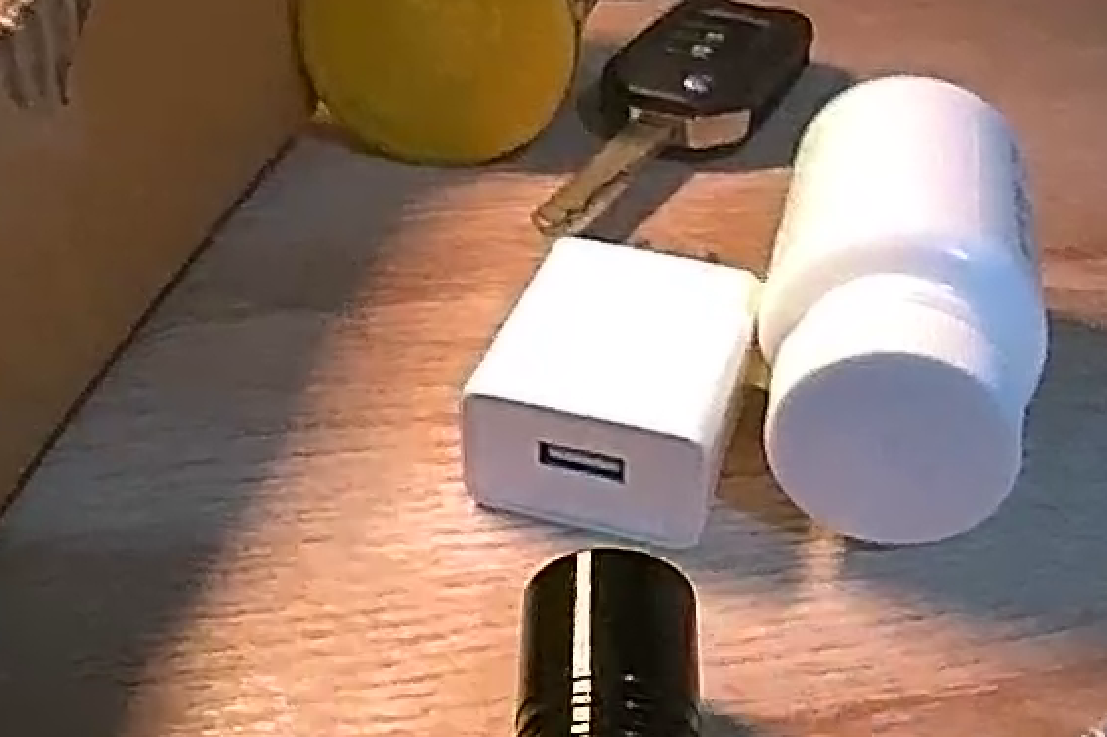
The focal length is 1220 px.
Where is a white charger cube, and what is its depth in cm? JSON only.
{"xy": [611, 398], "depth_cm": 16.2}
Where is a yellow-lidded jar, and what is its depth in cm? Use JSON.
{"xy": [453, 32], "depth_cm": 22.5}
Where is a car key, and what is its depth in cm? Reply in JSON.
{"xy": [690, 81], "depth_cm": 24.2}
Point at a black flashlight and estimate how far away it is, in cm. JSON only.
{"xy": [601, 734], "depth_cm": 11.7}
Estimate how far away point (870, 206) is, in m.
0.166
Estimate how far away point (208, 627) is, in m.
0.157
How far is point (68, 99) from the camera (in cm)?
15.1
